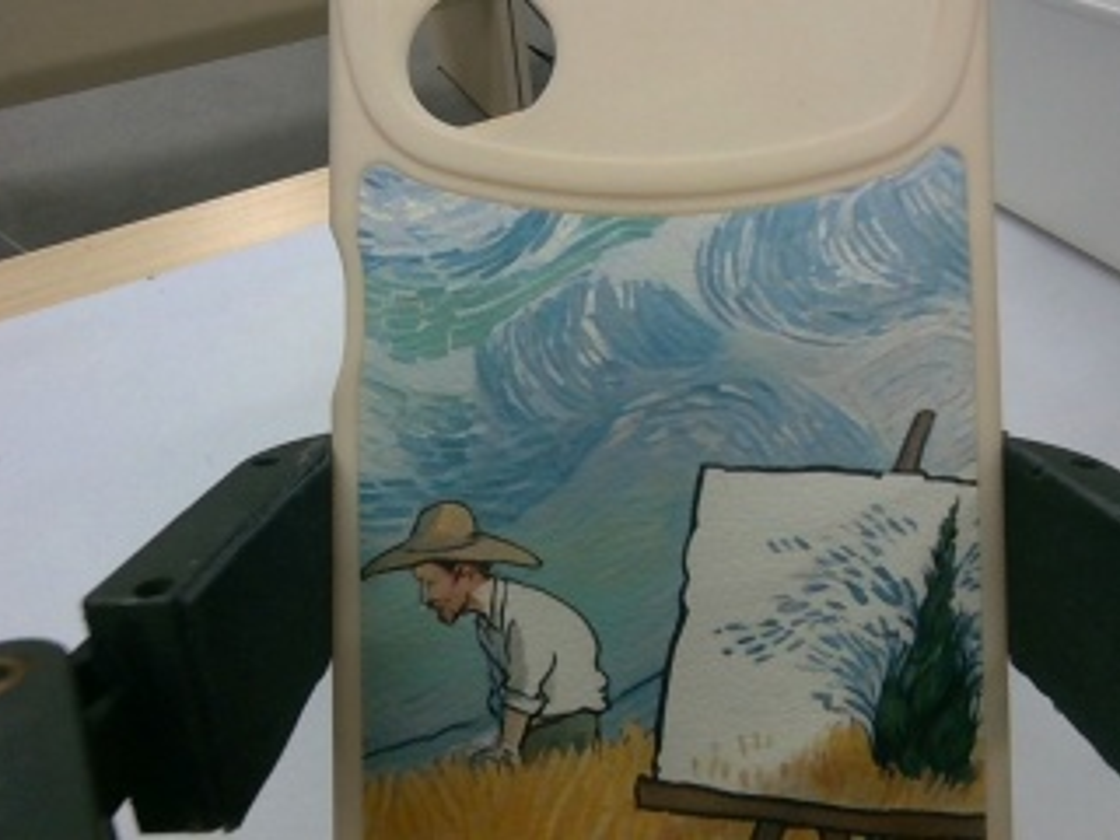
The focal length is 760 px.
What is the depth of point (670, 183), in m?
0.079
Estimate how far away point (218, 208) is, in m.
0.434
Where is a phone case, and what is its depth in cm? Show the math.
Position in the image: (673, 610)
Endpoints: (334, 421), (995, 415)
Size in pixels = √((995 − 334)² + (421 − 415)²) = 661 px
Real size ≈ 7.1 cm
Depth = focal length × real size / size in pixels = 760 × 7.1 / 661 = 8.2 cm
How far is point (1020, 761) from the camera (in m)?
0.195
